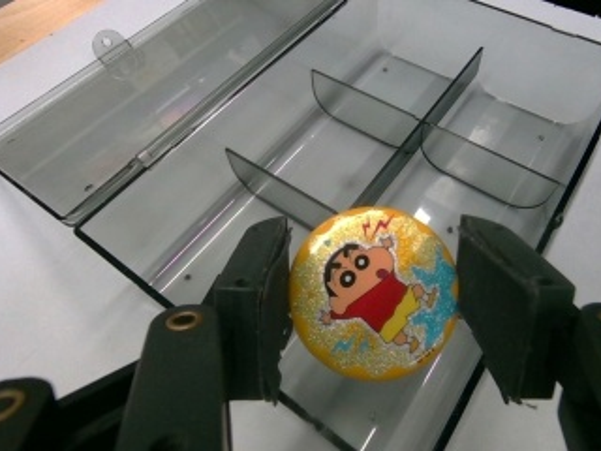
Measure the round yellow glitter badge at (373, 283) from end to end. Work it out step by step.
Real size ≈ 3.7 cm
Edge pixels: (373, 207), (373, 378)
Size in the image = 378 − 207 = 171 px
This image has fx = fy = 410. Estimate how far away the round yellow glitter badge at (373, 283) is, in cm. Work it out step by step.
Depth = focal length × real size / size in the image = 410 × 3.7 / 171 = 8.9 cm
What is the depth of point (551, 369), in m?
0.068
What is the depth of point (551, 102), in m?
0.195
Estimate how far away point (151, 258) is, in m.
0.165
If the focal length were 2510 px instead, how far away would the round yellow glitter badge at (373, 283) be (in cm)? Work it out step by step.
Depth = focal length × real size / size in the image = 2510 × 3.7 / 171 = 54.3 cm
